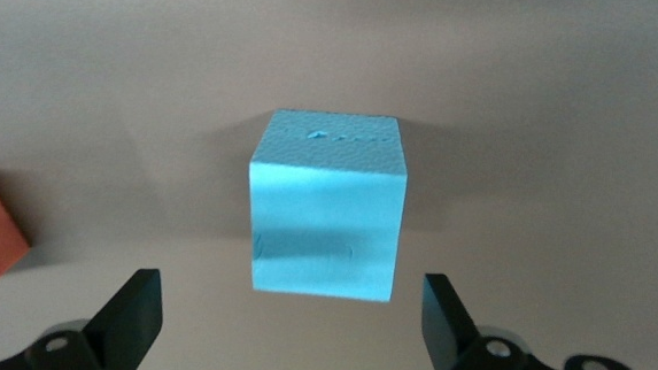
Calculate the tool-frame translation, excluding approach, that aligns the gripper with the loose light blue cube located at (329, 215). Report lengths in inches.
right by 0.5 in, then up by 1.1 in
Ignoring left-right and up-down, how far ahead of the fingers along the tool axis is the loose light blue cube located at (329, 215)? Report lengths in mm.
11 mm
